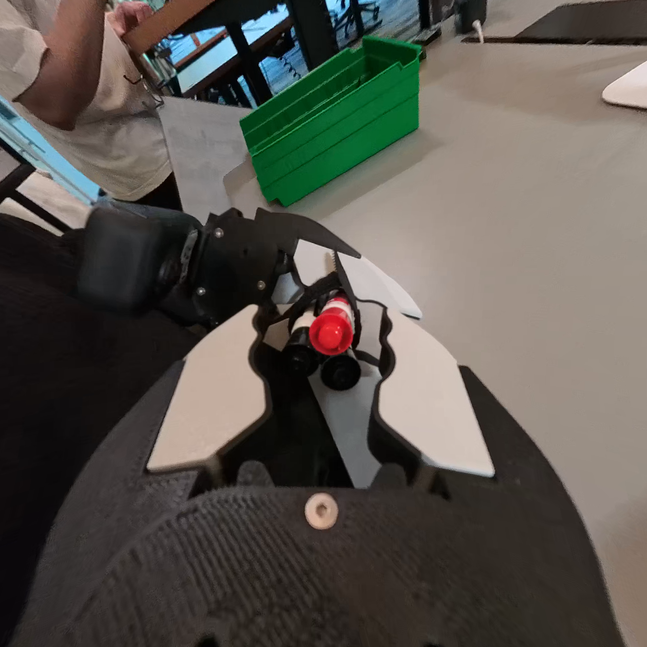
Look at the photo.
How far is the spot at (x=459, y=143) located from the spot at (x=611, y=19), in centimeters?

30 cm

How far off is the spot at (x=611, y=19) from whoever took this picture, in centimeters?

41 cm

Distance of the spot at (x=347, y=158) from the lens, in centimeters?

46 cm

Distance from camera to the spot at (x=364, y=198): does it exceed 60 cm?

No

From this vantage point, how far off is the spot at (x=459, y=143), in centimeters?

40 cm

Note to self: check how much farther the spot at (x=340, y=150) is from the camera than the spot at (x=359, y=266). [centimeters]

27 cm

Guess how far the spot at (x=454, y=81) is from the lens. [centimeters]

49 cm

